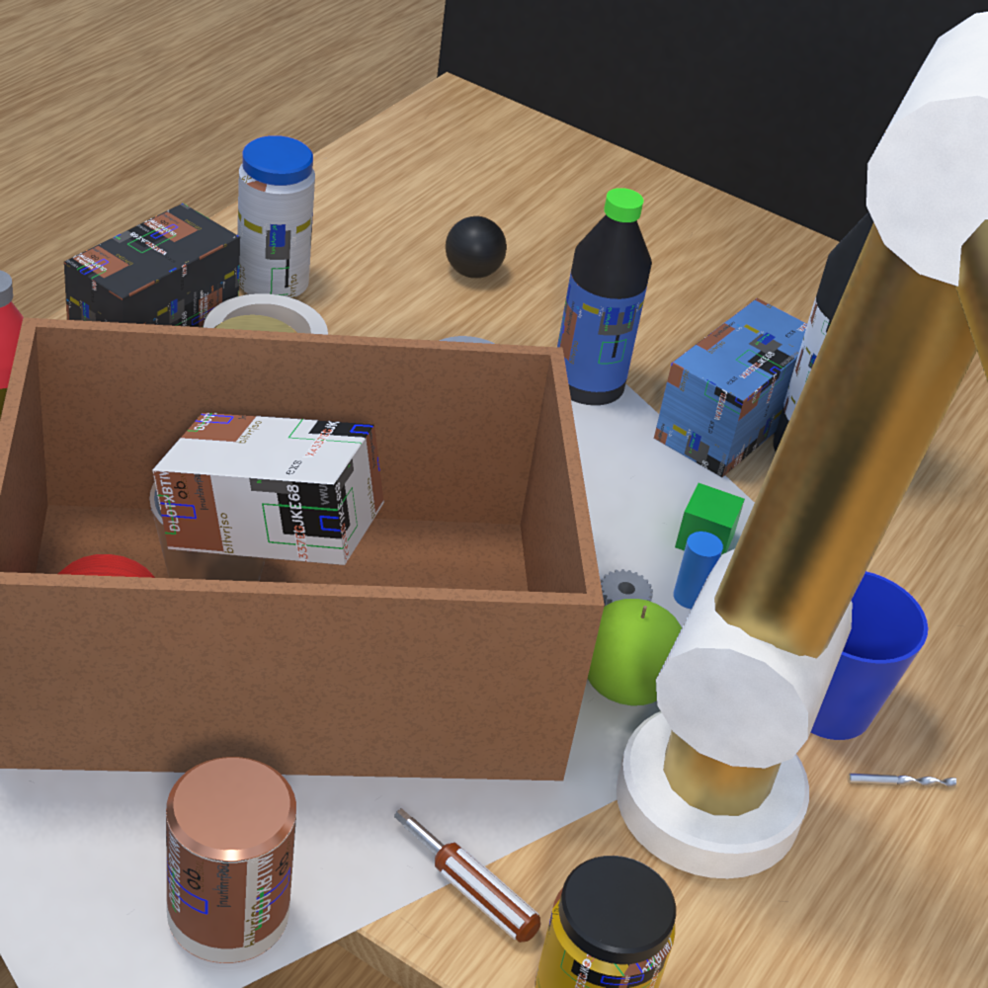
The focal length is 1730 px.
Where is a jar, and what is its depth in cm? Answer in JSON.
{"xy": [276, 216], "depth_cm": 146.9}
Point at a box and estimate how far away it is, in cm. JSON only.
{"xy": [270, 487], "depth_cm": 111.8}
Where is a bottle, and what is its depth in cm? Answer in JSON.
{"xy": [605, 301], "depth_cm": 140.8}
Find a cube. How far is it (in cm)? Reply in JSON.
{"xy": [710, 516], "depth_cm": 133.2}
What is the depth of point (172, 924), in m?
1.033
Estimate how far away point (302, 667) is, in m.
1.077
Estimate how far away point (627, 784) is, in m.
1.134
